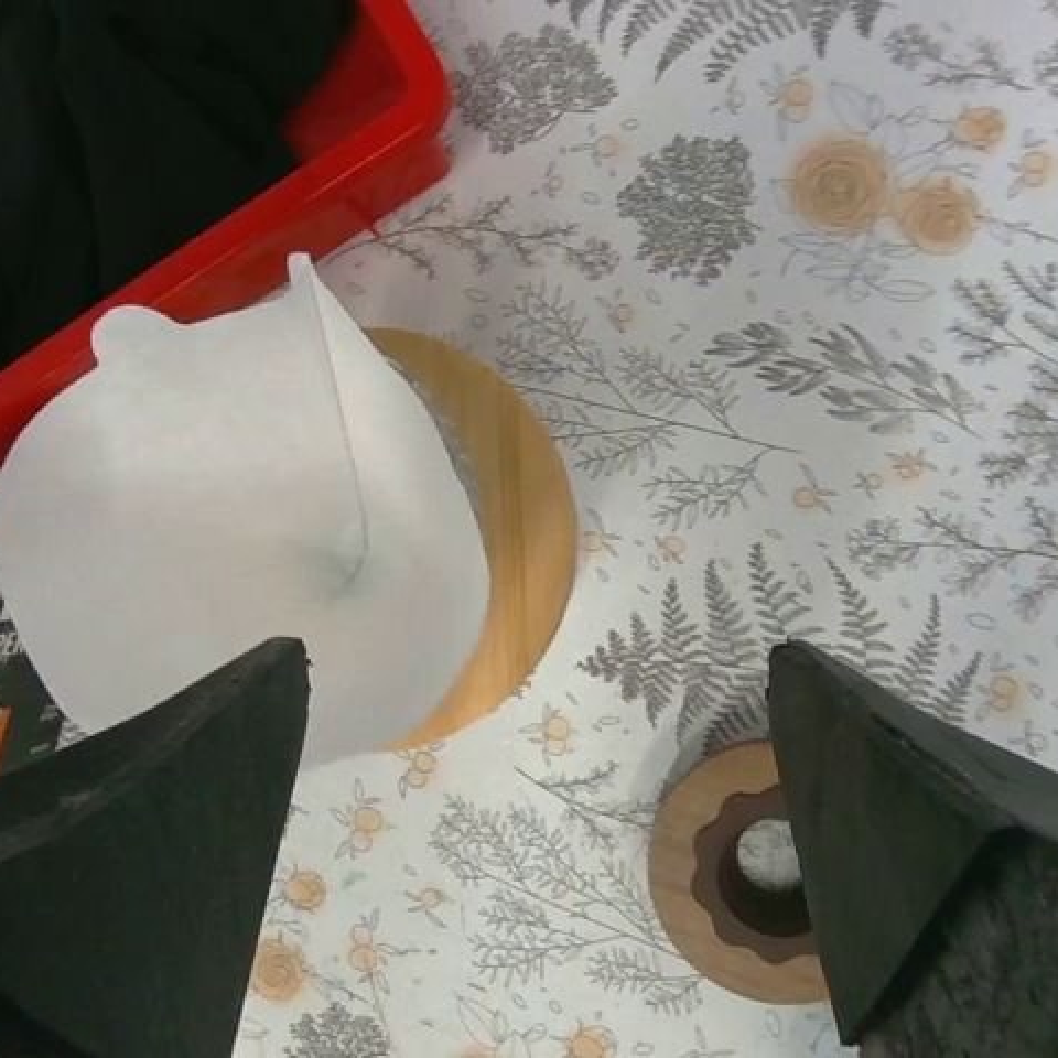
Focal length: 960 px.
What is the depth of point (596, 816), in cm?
39.9
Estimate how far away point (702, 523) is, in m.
0.394
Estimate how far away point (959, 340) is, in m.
0.377
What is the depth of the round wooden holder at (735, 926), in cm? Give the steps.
True size ≈ 9.1 cm
Edge pixels: (699, 764), (752, 998)
Apparent size = √((752 - 699)² + (998 - 764)²) = 240 px
Distance = focal length × true size / apparent size = 960 × 9.1 / 240 = 36.4 cm
